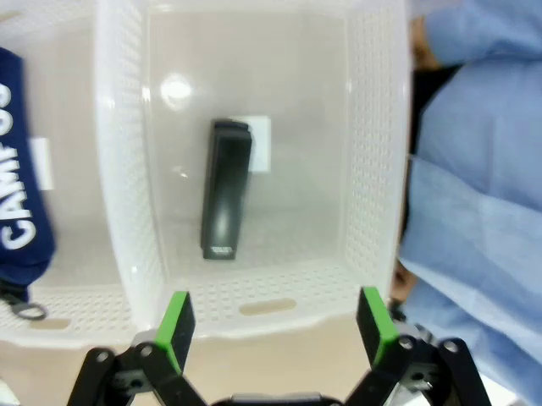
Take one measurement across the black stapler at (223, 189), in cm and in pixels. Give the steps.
True size ≈ 3.1 cm
Endpoints: (205, 188), (245, 192)
Apparent size = √((245 − 205)² + (192 − 188)²) = 40 px
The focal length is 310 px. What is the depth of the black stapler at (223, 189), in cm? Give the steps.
Distance = focal length × true size ÷ apparent size = 310 × 3.1 ÷ 40 = 24.0 cm
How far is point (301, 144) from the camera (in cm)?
27.6
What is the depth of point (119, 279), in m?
0.28
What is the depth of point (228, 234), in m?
0.24
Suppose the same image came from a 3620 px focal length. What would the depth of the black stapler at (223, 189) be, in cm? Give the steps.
Distance = focal length × true size ÷ apparent size = 3620 × 3.1 ÷ 40 = 280.6 cm
